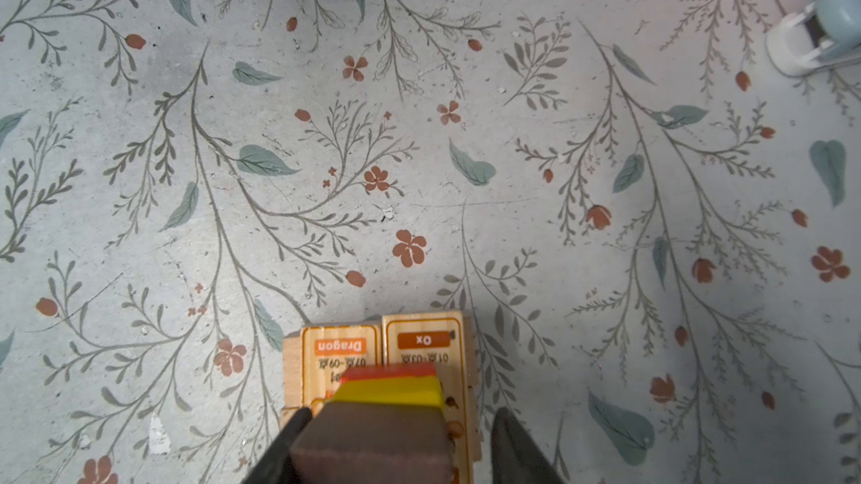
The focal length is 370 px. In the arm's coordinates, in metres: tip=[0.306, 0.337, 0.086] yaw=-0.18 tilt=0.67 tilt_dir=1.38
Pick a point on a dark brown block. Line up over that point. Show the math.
Dark brown block: pixel (375, 471)
Where the gripper would land: (400, 429)
Offset right in the image ≈ -0.005 m
Offset up in the image ≈ 0.001 m
Image right, in the arm's axes = (cos(yaw), sin(yaw)) = (cos(-0.18), sin(-0.18)) = (0.984, -0.179)
Image up, in the arm's axes = (-sin(yaw), cos(yaw)) = (0.179, 0.984)
Move = offset right · image right + offset up · image up = -0.005 · (0.984, -0.179) + 0.001 · (0.179, 0.984) = (-0.005, 0.002) m
Goal = tip + move = (0.306, 0.337) + (-0.005, 0.002) = (0.301, 0.339) m
Distance to move = √((-0.005)² + 0.002²) = 0.005 m
Lined up before the move (within 0.02 m)? 0.005 < 0.02, so yes
